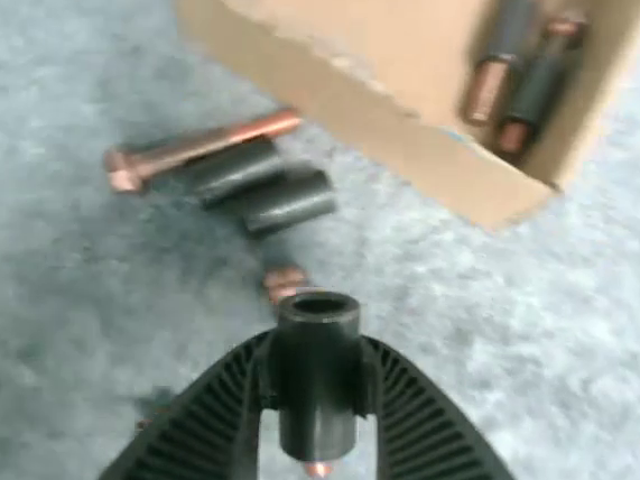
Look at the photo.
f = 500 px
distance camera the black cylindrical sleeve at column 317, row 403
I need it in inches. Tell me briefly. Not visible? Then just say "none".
Looks like 4.5 inches.

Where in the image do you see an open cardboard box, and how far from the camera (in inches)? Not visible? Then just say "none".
column 421, row 163, 7.3 inches

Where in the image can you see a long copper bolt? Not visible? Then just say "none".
column 198, row 150

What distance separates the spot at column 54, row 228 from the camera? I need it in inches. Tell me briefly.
Roughly 7.4 inches.

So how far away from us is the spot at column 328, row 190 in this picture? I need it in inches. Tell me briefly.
Roughly 7.4 inches from the viewpoint.

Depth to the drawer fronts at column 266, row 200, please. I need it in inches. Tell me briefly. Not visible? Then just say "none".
none

